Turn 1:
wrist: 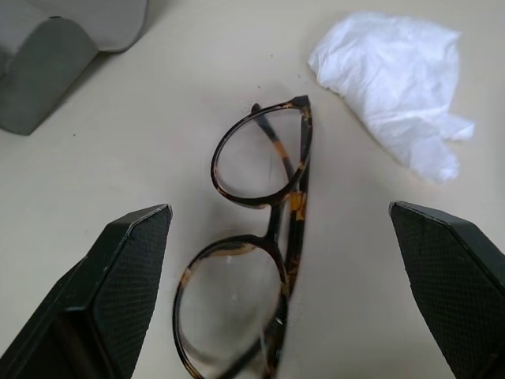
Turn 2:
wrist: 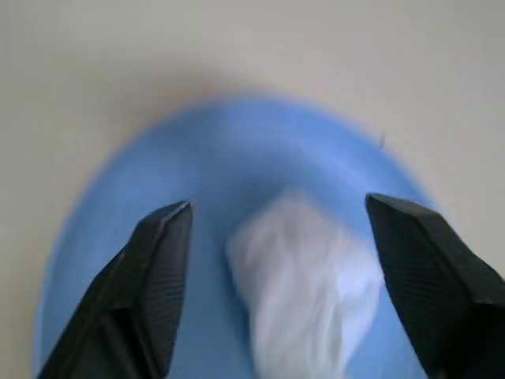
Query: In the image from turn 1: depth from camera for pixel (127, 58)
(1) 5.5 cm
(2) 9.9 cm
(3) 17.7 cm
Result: 3
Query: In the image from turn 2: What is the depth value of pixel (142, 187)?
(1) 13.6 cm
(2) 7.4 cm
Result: 1
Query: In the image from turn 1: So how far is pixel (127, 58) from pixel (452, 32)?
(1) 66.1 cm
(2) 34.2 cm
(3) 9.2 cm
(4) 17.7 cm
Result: 4
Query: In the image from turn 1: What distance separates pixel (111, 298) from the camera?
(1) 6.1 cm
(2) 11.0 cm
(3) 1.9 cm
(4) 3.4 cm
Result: 1
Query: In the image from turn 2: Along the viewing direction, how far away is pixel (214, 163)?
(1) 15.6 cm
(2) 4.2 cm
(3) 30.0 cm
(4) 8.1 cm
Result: 1
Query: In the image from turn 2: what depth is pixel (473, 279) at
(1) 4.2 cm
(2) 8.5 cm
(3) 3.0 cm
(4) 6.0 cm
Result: 4
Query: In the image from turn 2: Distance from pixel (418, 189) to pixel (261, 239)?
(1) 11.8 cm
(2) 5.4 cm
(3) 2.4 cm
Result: 1
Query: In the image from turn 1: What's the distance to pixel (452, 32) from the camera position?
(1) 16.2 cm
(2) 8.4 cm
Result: 1
